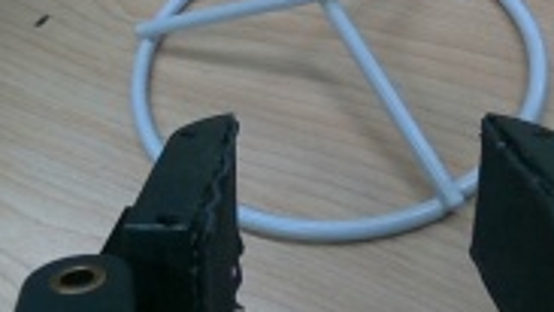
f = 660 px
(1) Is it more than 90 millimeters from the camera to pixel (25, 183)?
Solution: Yes
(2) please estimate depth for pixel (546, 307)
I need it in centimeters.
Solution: Approx. 8.0 centimeters
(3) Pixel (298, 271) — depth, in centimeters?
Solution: Approx. 17.8 centimeters
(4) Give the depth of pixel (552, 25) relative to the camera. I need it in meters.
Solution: Approx. 0.219 meters
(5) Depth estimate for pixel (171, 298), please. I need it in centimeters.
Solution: Approx. 7.6 centimeters
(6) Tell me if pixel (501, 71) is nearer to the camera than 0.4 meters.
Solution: Yes
